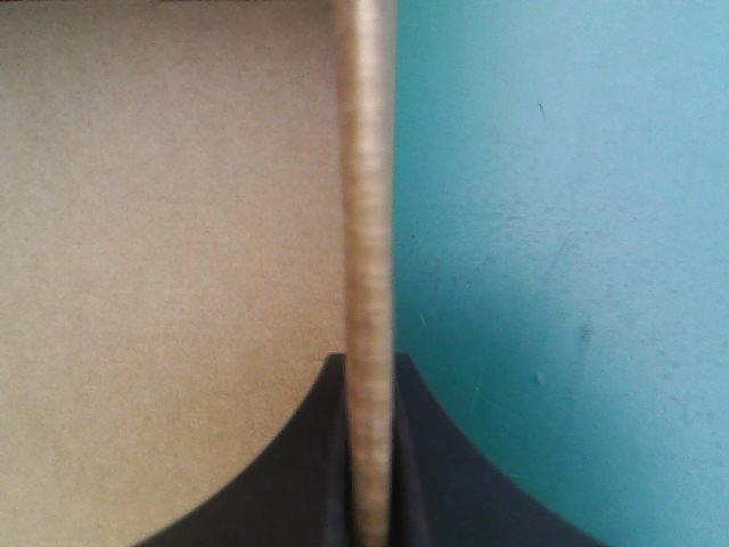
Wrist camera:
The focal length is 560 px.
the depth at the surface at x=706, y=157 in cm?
31.8 centimeters
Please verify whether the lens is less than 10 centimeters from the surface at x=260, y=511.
yes
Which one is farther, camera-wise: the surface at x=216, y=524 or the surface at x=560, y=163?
the surface at x=560, y=163
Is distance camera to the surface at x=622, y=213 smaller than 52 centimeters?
yes
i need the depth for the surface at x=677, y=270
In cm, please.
31.1 centimeters
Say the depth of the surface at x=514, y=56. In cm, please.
37.2 centimeters
